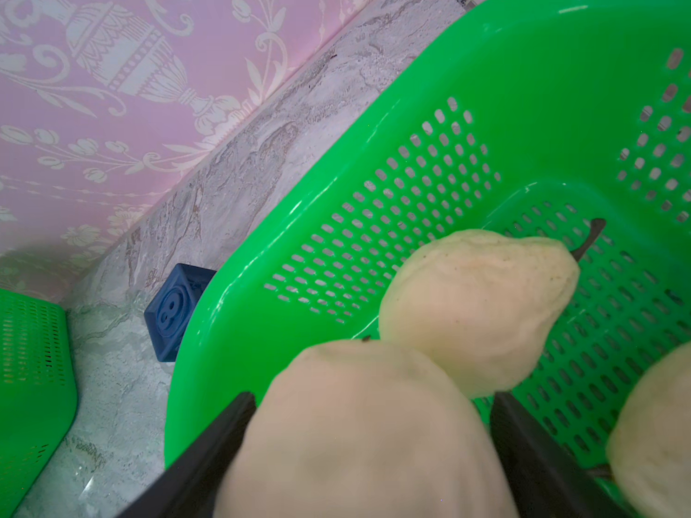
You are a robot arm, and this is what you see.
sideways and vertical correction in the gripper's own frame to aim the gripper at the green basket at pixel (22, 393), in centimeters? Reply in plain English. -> The sideways and vertical offset from the gripper's axis to the green basket at pixel (22, 393) is 37.0 centimeters to the left and 19.9 centimeters down.
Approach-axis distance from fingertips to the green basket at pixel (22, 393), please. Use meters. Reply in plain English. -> In the gripper's forward direction, the gap from the tips to the green basket at pixel (22, 393) measures 0.159 meters.
